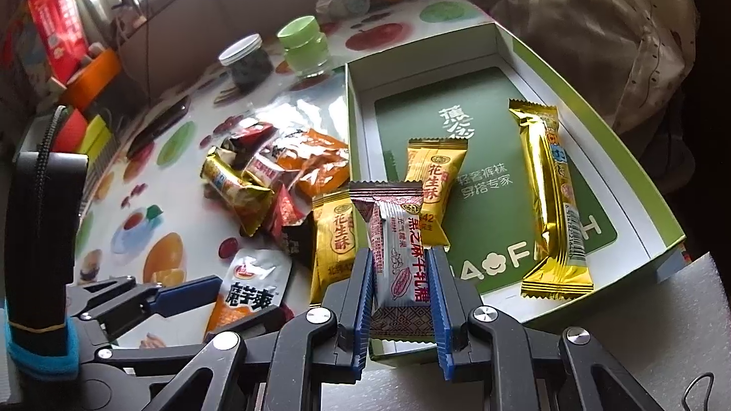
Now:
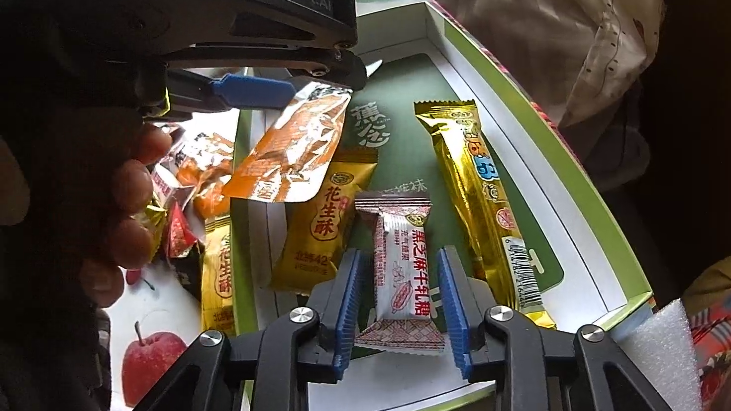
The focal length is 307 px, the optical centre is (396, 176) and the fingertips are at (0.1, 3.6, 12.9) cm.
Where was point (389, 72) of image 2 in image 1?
[466, 82]
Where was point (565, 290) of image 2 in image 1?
[616, 247]
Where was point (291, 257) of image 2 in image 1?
[405, 216]
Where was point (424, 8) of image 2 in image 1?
[494, 28]
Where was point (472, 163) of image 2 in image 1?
[549, 148]
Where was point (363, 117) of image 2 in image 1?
[450, 117]
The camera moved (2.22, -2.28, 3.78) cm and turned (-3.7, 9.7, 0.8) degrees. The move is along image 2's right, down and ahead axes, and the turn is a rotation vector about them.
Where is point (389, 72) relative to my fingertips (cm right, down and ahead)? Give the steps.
Match in image 1: (466, 82)
Lens distortion: too large to triangulate
Depth by eye ≈ 21.8 cm
Right of the camera ≈ -0.6 cm
Down from the camera ≈ -7.7 cm
From the fingertips = (right, down, depth) − fingertips = (-0.6, -7.7, 21.8) − (0.1, 3.6, 12.9) = (-0.7, -11.3, 8.9) cm
If I closed now, would that point be between the fingertips? no
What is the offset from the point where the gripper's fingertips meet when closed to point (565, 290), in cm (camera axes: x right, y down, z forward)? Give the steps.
Match in image 1: (616, 247)
Lens distortion: large, but it mostly cancels out here
Without the rotation = (616, 247) rotated by (3.7, -9.7, -0.8) degrees = (544, 218)
Disparity in y = 218 − 290 = -72 px
Pixels from centre = 218 − 176 = 42 px
Depth = (focal length × move down − pixels from centre × move ahead) ÷ disparity = (307 × (-2.28) − 42 × 3.78) ÷ (-72) = (-699.96 − 158.76) ÷ (-72) = -858.72 ÷ (-72) = 11.9 cm
Right of the camera ≈ 7.8 cm
Down from the camera ≈ 5.2 cm
From the fingertips = (right, down, depth) − fingertips = (7.8, 5.2, 11.9) − (0.1, 3.6, 12.9) = (7.7, 1.6, -1.0) cm
If I closed now, would that point be between the fingertips? no
